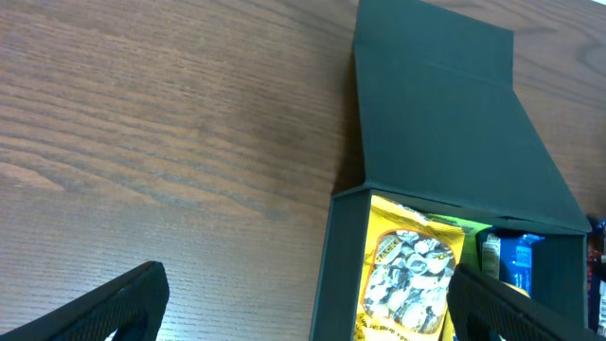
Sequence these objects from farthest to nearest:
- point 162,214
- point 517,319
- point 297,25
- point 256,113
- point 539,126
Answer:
point 539,126 > point 297,25 > point 256,113 > point 162,214 > point 517,319

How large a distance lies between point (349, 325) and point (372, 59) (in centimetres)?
24.3

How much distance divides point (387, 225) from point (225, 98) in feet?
0.598

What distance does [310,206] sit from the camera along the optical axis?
286 millimetres

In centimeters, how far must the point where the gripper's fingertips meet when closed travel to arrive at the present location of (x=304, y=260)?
18.7

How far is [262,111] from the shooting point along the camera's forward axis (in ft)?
0.954

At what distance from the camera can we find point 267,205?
27.7cm

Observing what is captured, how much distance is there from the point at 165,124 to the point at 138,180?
53 millimetres

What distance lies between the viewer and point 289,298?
26.8 centimetres

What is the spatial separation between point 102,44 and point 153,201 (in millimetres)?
148

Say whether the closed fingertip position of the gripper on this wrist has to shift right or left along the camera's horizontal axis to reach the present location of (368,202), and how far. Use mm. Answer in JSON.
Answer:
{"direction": "right", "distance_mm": 45}

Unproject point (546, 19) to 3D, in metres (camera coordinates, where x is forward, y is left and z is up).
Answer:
(0.392, -0.311, 0.195)

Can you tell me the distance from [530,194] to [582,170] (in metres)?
0.185

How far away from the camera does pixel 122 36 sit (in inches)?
10.79

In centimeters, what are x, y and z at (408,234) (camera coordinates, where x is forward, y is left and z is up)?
(23.7, -8.0, -4.9)

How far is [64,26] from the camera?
0.265 metres

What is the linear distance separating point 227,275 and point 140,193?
10.0cm

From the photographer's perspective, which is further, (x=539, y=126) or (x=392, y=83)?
(x=539, y=126)

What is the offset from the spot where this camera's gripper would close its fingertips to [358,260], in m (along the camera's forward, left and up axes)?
(0.113, -0.037, -0.027)

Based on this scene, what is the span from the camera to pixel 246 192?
0.275 metres

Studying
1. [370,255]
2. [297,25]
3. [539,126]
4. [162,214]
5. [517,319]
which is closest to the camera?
[517,319]

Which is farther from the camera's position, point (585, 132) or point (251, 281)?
point (585, 132)

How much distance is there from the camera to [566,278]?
0.829ft

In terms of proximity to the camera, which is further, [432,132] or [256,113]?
[256,113]

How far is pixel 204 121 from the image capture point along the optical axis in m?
0.277

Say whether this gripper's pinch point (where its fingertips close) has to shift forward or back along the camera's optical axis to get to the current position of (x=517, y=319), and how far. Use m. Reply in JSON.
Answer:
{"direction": "back", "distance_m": 0.030}

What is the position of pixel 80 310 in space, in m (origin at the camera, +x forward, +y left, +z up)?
(0.063, 0.047, -0.029)
